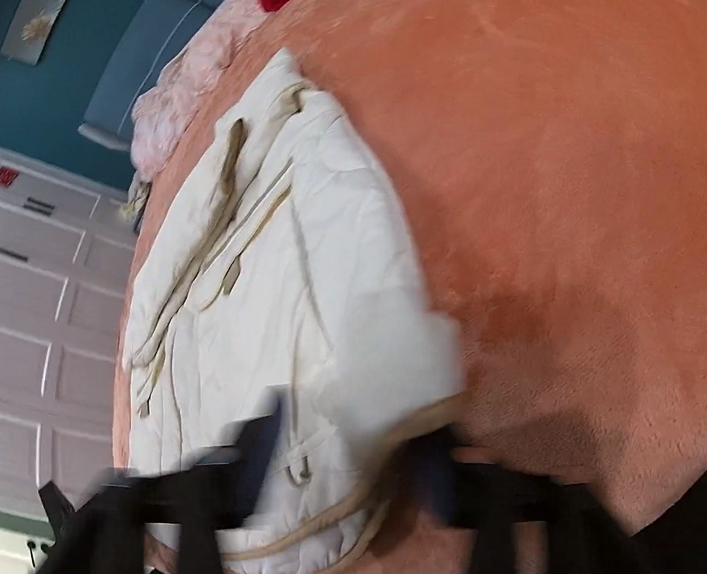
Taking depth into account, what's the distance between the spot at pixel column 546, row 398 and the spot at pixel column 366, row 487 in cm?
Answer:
From the spot at pixel column 546, row 398 to the spot at pixel column 366, row 487 it is 6.7 cm.
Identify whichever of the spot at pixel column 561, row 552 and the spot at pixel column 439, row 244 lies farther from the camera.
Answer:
Given the spot at pixel column 561, row 552 and the spot at pixel column 439, row 244, the farther one from the lens is the spot at pixel column 439, row 244.
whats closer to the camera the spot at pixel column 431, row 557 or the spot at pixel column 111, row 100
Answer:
Weighing the spot at pixel column 431, row 557 against the spot at pixel column 111, row 100 for camera distance, the nearer is the spot at pixel column 431, row 557.
